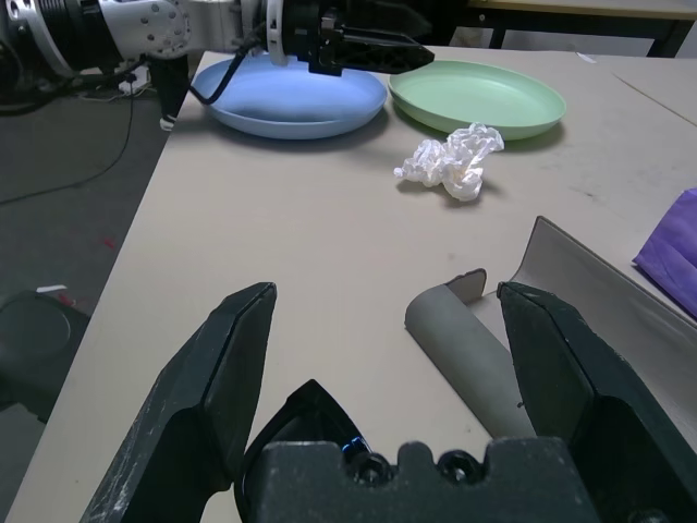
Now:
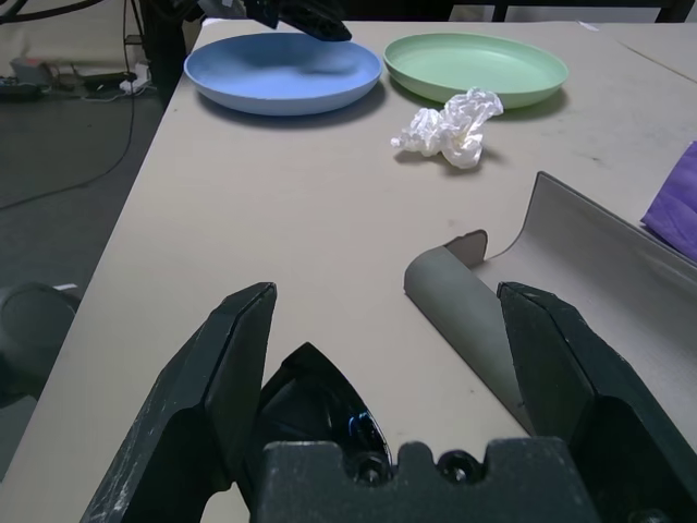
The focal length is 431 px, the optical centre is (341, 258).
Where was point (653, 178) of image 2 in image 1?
[646, 217]
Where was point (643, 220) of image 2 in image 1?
[634, 260]
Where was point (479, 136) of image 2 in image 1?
[480, 170]
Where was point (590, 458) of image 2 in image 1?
on the gripper
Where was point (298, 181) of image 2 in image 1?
[303, 208]
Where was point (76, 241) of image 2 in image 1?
[69, 241]
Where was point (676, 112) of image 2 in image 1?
[668, 151]
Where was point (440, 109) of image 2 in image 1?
[443, 141]
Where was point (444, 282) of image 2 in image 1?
[445, 322]
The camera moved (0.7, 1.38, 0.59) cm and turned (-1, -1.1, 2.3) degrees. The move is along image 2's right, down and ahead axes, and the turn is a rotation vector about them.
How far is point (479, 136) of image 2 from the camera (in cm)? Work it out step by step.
In image 1: (480, 170)
Lens distortion: small
Without the rotation = (480, 170) rotated by (1, 1.1, -2.3) degrees = (486, 156)
Parallax in y = 156 - 136 = 20 px
Pixels from centre = 156 - 258 = -102 px
Depth = (focal length × move down - pixels from centre × move ahead) / parallax = (431 × 1.38 - (-102) × 0.59) / 20 = (594.78 - (-60.18)) / 20 = 654.96 / 20 = 32.7 cm
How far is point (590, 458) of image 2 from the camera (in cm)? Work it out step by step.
In image 1: it moves with the camera, so can't triangulate
Depth ≈ 8.1 cm
